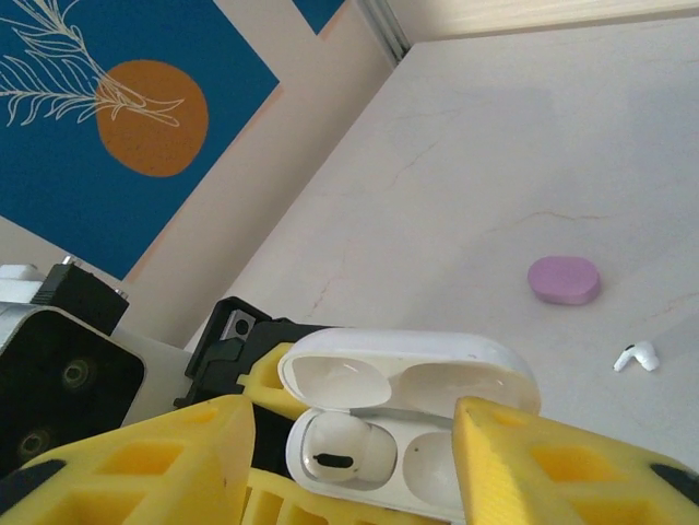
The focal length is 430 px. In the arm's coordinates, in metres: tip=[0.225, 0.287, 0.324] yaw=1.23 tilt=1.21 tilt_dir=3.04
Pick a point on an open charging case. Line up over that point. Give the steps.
Open charging case: at (410, 372)
Where the gripper would land: (369, 424)
Gap right in the image ~ 0.014 m
Gap up in the image ~ 0.007 m
Image right, in the arm's axes = (cos(yaw), sin(yaw)) = (cos(1.23), sin(1.23)) = (0.334, 0.942)
Image up, in the arm's axes = (-sin(yaw), cos(yaw)) = (-0.942, 0.334)
Move = gap right * image right + gap up * image up = 0.014 * (0.334, 0.942) + 0.007 * (-0.942, 0.334) = (-0.002, 0.016) m
Goal = tip + move = (0.225, 0.287) + (-0.002, 0.016) = (0.223, 0.303) m
Distance to move = sqrt((-0.002)**2 + 0.016**2) = 0.016 m
Lined up already (within 0.02 m)? 0.016 < 0.02, so yes
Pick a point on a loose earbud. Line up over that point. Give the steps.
Loose earbud: at (635, 356)
Where the gripper would land: (369, 424)
Gap right in the image ~ 0.076 m
Gap up in the image ~ 0.123 m
Image right, in the arm's axes = (cos(yaw), sin(yaw)) = (cos(1.23), sin(1.23)) = (0.334, 0.942)
Image up, in the arm's axes = (-sin(yaw), cos(yaw)) = (-0.942, 0.334)
Move = gap right * image right + gap up * image up = 0.076 * (0.334, 0.942) + 0.123 * (-0.942, 0.334) = (-0.090, 0.113) m
Goal = tip + move = (0.225, 0.287) + (-0.090, 0.113) = (0.135, 0.400) m
Distance to move = sqrt((-0.090)**2 + 0.113**2) = 0.144 m
Lined up already (within 0.02 m)? 0.144 >= 0.02, so no
